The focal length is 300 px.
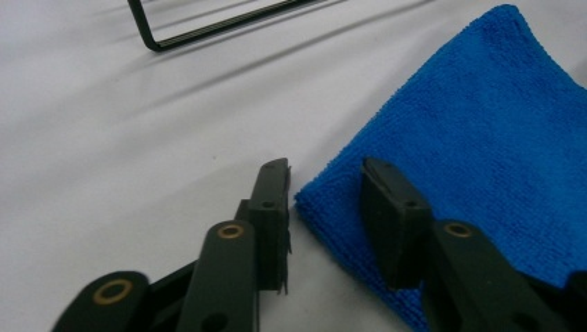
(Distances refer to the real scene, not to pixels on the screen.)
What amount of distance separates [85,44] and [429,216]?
5.82 inches

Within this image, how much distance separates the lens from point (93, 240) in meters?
0.097

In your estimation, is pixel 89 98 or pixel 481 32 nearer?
pixel 89 98

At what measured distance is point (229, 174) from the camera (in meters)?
0.114

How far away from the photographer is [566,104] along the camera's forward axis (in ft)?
0.478

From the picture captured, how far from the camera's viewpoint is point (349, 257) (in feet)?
0.284

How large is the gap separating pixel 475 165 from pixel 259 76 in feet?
0.327

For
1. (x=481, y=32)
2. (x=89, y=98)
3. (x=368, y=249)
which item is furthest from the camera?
(x=481, y=32)

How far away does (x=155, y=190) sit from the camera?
107 mm

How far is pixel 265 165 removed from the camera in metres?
0.095

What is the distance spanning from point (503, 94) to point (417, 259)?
0.370 feet

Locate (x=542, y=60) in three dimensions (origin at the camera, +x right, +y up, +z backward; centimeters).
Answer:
(12.4, 5.3, -14.9)

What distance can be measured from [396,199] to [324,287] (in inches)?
1.88

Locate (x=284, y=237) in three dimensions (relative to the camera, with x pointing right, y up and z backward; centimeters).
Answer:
(-0.2, -1.8, -7.6)

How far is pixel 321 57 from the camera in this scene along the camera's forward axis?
0.488 feet

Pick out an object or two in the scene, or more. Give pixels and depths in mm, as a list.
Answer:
- cloth (485, 151): 126 mm

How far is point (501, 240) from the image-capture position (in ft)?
0.311

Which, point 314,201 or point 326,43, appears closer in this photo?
point 314,201
